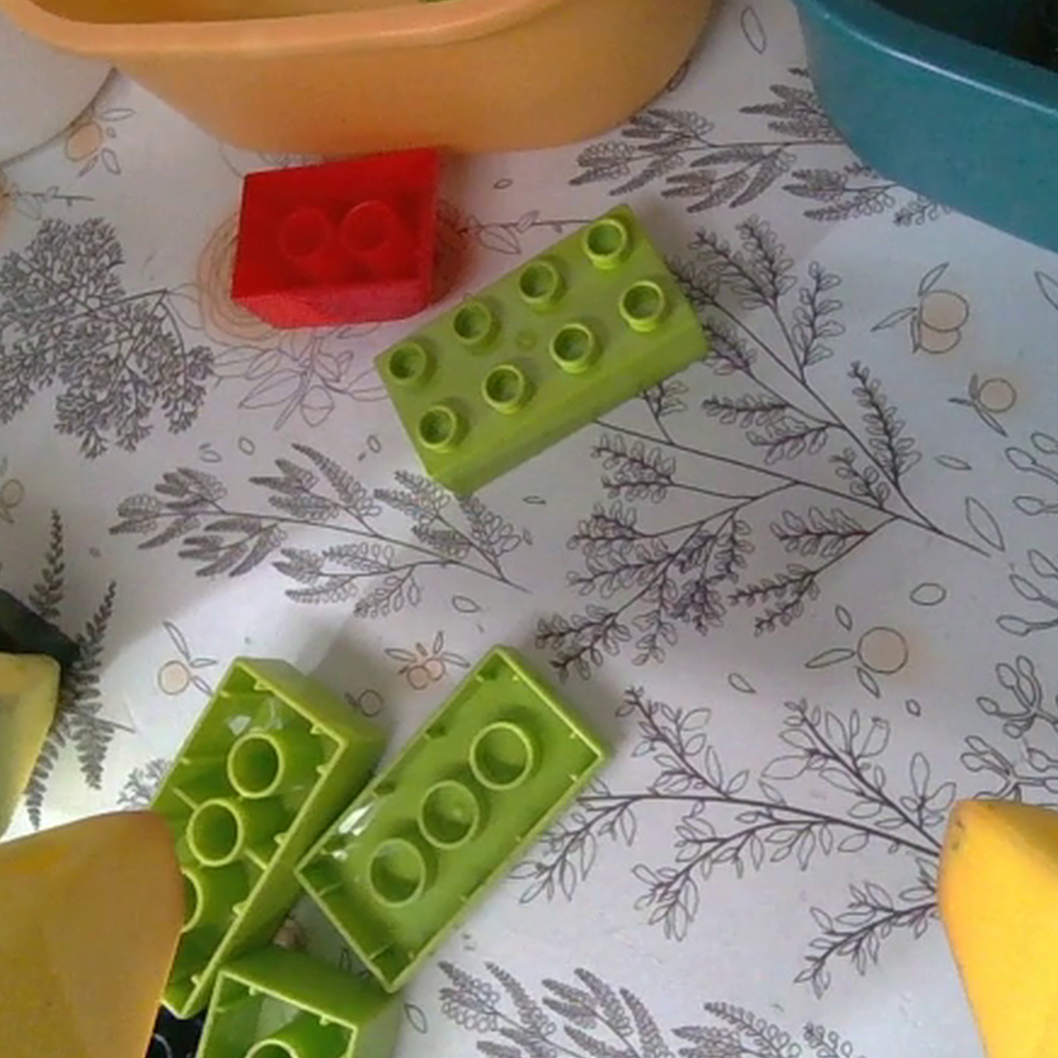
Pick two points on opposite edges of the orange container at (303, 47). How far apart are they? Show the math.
Physical size ≈ 13.4 cm
Edges: (35, 35), (696, 35)
Size in the image = 696 − 35 = 661 px
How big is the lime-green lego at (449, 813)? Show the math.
Physical size ≈ 6.3 cm
Edges: (341, 932), (555, 698)
Size in the image = √((555 − 341)² + (932 − 698)²) = 317 px
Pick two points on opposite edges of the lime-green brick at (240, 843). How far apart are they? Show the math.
Physical size ≈ 3.4 cm
Edges: (157, 794), (295, 875)
Size in the image = √((295 − 157)² + (875 − 794)²) = 160 px
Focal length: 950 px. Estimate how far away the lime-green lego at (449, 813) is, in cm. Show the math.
Depth = focal length × physical size ÷ size in the image = 950 × 6.3 ÷ 317 = 18.9 cm
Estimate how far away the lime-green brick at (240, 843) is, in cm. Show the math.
Depth = focal length × physical size ÷ size in the image = 950 × 3.4 ÷ 160 = 20.2 cm
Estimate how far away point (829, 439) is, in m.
0.19
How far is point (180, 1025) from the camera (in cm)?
18.6
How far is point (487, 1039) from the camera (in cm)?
18.8
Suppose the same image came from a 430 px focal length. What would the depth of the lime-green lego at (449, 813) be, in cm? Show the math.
Depth = focal length × physical size ÷ size in the image = 430 × 6.3 ÷ 317 = 8.5 cm
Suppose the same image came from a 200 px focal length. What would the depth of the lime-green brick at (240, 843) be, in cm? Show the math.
Depth = focal length × physical size ÷ size in the image = 200 × 3.4 ÷ 160 = 4.2 cm
